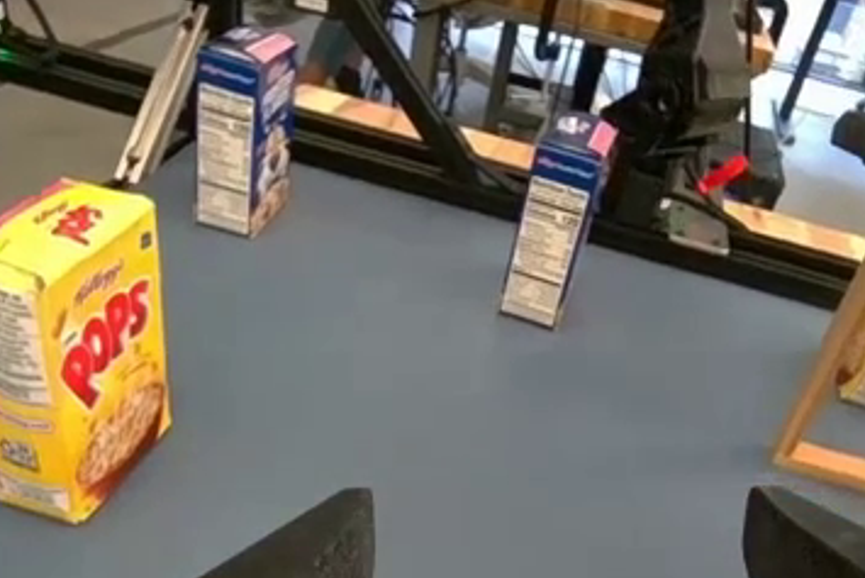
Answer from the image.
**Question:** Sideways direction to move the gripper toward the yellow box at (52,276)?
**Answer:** left

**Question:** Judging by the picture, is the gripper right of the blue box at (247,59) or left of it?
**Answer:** right

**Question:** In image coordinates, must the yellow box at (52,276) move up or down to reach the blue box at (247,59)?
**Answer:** up

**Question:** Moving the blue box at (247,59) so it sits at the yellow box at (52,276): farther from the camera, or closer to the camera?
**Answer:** closer

